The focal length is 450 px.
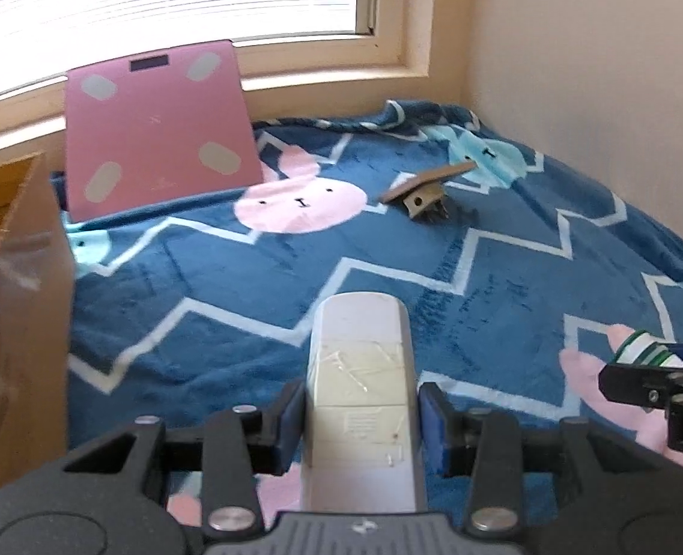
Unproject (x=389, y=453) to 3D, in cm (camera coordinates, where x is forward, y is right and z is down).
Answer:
(12.7, 1.4, 5.3)

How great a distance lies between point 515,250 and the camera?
441 millimetres

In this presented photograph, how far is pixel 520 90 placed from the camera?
0.615 meters

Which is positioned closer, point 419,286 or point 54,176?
point 419,286

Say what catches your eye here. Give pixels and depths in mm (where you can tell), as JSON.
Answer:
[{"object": "blue blanket", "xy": [437, 274], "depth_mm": 407}, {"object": "window sill", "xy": [316, 76]}, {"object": "brown plug adapter", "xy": [424, 196], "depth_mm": 467}, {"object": "white remote", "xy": [361, 382], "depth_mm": 147}, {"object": "jar", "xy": [647, 351], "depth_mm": 179}, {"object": "pink bathroom scale", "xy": [160, 130], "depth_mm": 537}]

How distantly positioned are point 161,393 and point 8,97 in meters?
0.580

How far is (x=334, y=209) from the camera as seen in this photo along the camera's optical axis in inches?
19.81

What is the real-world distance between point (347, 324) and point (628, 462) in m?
0.114

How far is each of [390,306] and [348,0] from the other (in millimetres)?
705

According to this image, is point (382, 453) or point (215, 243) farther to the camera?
point (215, 243)

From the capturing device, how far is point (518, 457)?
0.251 ft

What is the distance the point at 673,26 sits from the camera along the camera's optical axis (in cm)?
34.8

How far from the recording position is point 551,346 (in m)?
0.330

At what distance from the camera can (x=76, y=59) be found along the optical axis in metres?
0.556

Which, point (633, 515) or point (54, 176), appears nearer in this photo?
point (633, 515)

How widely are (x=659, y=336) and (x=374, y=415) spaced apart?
34.4 cm

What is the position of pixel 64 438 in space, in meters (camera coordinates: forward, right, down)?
(0.248, -0.189, 0.108)

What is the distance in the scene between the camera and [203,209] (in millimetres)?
501
